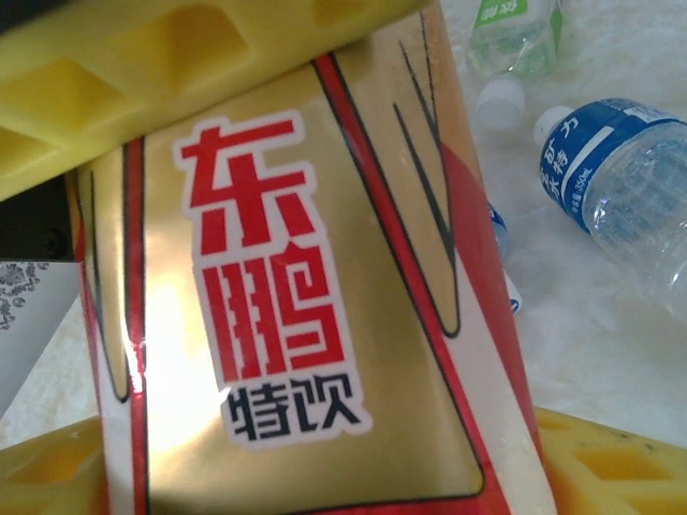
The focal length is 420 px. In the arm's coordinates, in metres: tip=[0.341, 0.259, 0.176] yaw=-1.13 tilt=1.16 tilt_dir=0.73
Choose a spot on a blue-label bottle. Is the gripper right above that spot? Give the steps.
Blue-label bottle: pixel (617, 161)
Spot straight below the gripper: (346, 421)
Offset right in the picture: about 0.089 m
Offset up in the picture: about 0.127 m
Picture right, in the arm's axes = (cos(yaw), sin(yaw)) = (cos(-1.13), sin(-1.13)) = (0.427, -0.904)
Picture up, in the arm's axes = (-sin(yaw), cos(yaw)) = (0.904, 0.427)
Move = offset right * picture right + offset up * picture up = 0.089 * (0.427, -0.904) + 0.127 * (0.904, 0.427) = (0.153, -0.026) m
Goal = tip + move = (0.341, 0.259) + (0.153, -0.026) = (0.494, 0.233) m
Length of the move = sqrt(0.153^2 + (-0.026)^2) = 0.155 m
Lined up (within 0.02 m)? 0.155 >= 0.02, so no
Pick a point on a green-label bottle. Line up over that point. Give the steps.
Green-label bottle: pixel (514, 28)
Spot straight below the gripper: (346, 421)
Offset right in the picture: about 0.076 m
Offset up in the picture: about 0.279 m
Picture right, in the arm's axes = (cos(yaw), sin(yaw)) = (cos(-1.13), sin(-1.13)) = (0.427, -0.904)
Picture up, in the arm's axes = (-sin(yaw), cos(yaw)) = (0.904, 0.427)
Move = offset right * picture right + offset up * picture up = 0.076 * (0.427, -0.904) + 0.279 * (0.904, 0.427) = (0.285, 0.050) m
Goal = tip + move = (0.341, 0.259) + (0.285, 0.050) = (0.626, 0.309) m
Length of the move = sqrt(0.285^2 + 0.050^2) = 0.289 m
Lined up already (within 0.02 m)? 0.289 >= 0.02, so no
